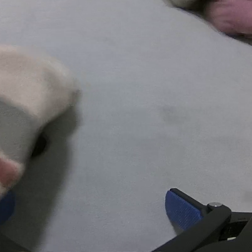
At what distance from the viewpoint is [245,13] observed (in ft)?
1.05

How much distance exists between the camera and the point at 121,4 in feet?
1.37

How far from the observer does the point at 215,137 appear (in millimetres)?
198

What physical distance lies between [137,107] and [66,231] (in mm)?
126

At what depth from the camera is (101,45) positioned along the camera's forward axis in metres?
0.30

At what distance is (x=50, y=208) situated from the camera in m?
0.14

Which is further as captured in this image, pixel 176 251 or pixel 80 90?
pixel 80 90

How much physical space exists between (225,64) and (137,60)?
0.397 feet

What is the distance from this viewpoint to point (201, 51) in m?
0.30

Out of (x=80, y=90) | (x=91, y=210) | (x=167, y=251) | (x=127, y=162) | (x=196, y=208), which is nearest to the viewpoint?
(x=167, y=251)

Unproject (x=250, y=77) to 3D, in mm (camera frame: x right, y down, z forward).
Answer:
(166, -65, 272)

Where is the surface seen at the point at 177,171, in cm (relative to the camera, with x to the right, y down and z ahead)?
(3.9, 3.4, 17.0)

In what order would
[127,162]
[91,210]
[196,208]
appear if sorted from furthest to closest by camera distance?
[127,162]
[91,210]
[196,208]

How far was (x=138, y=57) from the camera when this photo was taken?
10.99 inches

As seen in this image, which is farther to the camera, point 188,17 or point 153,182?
point 188,17

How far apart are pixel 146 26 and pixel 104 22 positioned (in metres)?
0.07

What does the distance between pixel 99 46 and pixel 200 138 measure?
181 mm

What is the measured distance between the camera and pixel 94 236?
0.13 m

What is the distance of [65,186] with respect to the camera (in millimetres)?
156

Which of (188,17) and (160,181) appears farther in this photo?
(188,17)

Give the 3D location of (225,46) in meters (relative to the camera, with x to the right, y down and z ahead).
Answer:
(0.158, -0.123, 0.325)

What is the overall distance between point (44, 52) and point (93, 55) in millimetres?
67
